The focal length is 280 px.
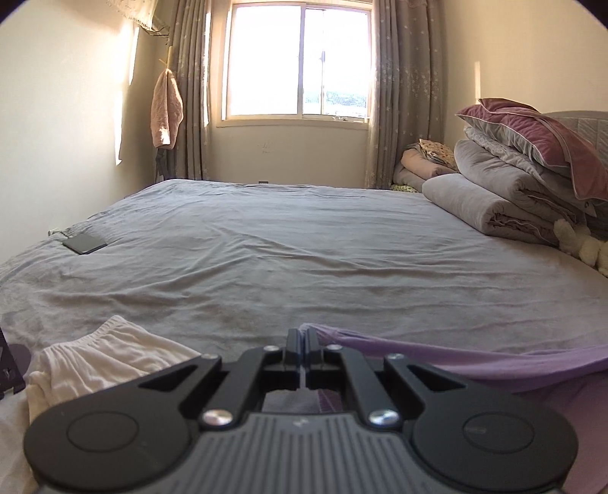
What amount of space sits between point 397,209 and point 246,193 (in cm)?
65.9

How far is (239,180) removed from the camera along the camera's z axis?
8.091 ft

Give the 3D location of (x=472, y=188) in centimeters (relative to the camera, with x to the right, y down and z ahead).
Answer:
(63.9, -29.2, 88.6)

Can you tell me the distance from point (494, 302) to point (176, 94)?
2.525m

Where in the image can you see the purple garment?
(474, 365)

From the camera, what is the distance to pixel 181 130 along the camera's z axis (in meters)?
2.123

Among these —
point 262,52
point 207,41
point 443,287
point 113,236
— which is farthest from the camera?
point 262,52

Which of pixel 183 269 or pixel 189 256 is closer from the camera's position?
pixel 183 269

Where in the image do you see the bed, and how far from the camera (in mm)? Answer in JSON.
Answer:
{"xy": [304, 247], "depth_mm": 592}

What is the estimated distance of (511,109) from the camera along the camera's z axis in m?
0.712

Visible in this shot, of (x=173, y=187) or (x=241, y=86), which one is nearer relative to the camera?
(x=173, y=187)

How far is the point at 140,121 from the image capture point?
6.299ft

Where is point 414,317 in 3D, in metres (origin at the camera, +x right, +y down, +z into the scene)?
(0.154, 0.068, 0.357)

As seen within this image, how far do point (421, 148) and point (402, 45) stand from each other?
1.090 m

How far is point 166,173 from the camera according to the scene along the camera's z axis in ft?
7.445

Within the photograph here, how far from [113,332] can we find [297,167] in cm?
239.8

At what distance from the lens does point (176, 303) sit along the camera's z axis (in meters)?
0.367

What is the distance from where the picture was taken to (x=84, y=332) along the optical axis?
0.280 m

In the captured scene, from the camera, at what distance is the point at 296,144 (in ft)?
7.794

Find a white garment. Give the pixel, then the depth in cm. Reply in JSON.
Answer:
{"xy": [106, 357], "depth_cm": 22.0}
